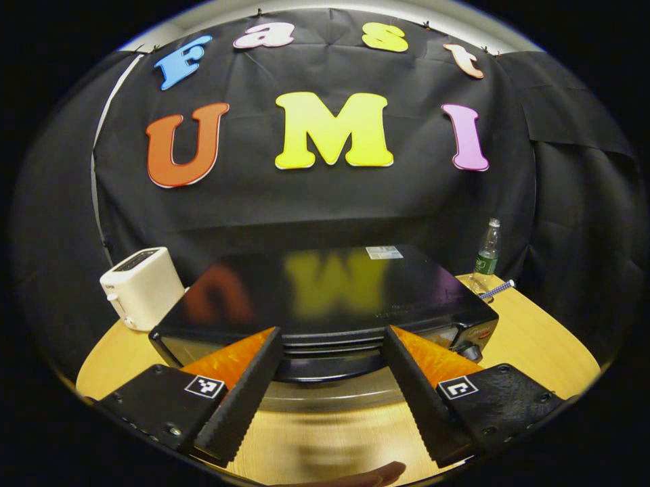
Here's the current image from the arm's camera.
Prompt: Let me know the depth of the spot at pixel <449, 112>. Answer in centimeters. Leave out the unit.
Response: 48.1

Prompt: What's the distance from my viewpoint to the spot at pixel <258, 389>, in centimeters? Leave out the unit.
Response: 8.5

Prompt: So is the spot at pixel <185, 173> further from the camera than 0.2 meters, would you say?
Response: yes

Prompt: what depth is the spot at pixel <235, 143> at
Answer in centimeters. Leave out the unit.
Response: 49.1

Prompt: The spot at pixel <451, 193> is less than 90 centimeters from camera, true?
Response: yes

